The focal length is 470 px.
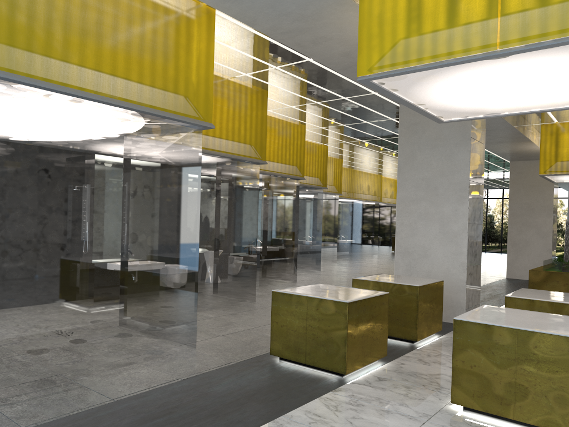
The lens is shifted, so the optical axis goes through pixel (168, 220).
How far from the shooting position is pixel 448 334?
392 inches

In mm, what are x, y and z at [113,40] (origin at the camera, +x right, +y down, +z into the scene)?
(-781, -2552, 6732)

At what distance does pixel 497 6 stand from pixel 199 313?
27.1 feet

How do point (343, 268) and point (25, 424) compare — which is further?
point (343, 268)

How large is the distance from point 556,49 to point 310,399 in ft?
15.7

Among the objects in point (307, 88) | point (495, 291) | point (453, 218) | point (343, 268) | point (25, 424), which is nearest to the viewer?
point (25, 424)

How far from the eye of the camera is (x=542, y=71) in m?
5.62

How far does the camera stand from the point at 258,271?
21.4 metres

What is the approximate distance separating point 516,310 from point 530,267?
18.6 m

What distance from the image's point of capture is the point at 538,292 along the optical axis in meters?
8.42

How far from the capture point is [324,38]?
796 cm

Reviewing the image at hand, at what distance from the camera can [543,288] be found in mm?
16504

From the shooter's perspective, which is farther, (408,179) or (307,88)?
(307,88)

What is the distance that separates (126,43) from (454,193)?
8.75m

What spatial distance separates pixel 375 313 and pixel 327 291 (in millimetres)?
789

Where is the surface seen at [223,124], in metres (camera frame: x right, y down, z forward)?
(1.36, -2.42, 11.89)

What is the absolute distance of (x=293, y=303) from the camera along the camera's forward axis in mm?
7431

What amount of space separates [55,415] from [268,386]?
288 cm

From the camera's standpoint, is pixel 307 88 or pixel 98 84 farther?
pixel 307 88

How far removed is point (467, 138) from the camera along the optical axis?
11.1m

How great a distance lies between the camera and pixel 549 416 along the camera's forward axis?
5171mm

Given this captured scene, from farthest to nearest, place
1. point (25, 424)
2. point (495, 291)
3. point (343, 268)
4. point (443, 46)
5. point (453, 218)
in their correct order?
point (343, 268)
point (495, 291)
point (453, 218)
point (443, 46)
point (25, 424)

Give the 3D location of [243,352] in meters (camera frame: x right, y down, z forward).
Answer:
(1.26, 2.26, 8.13)
